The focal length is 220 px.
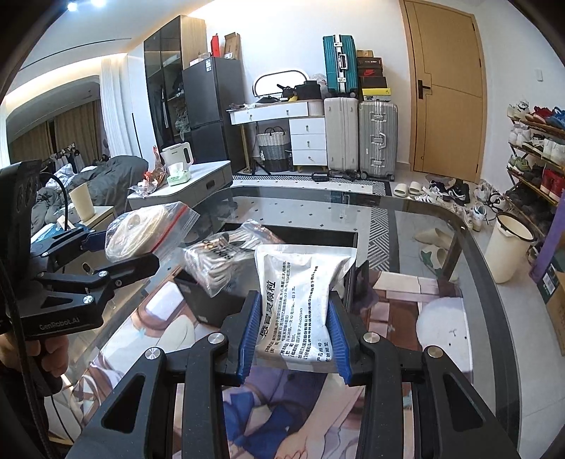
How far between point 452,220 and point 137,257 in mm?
561

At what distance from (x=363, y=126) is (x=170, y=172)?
1.542 m

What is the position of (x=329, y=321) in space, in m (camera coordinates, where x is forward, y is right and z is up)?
(0.102, 0.018, -0.038)

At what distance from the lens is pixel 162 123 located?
2188mm

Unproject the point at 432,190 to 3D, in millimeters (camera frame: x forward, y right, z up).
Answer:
(1331, 1034, 402)

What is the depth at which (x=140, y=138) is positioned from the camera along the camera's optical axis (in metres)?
2.375

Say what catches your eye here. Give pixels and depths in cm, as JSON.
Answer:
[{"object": "silver foil pouch", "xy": [300, 293], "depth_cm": 12.1}]

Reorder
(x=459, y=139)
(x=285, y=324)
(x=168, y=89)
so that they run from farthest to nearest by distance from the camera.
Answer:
(x=168, y=89)
(x=459, y=139)
(x=285, y=324)

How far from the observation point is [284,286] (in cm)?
12.6

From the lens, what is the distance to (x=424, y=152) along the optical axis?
6.167 ft

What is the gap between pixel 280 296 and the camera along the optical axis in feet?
0.402

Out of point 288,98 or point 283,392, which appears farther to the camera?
point 288,98

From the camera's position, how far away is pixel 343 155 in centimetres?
181.7

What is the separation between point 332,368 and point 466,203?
1.910 metres

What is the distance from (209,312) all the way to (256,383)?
0.088 meters

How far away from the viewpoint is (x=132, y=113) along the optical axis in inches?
84.58

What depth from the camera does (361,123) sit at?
5.169 ft

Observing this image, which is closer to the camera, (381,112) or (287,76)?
(381,112)
